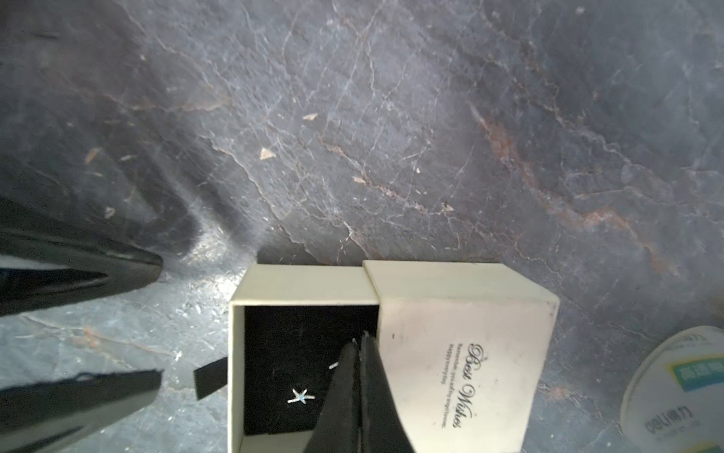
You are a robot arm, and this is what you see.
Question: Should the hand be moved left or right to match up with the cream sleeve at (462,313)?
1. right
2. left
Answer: 1

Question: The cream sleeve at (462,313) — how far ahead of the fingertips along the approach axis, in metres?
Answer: 0.011 metres.

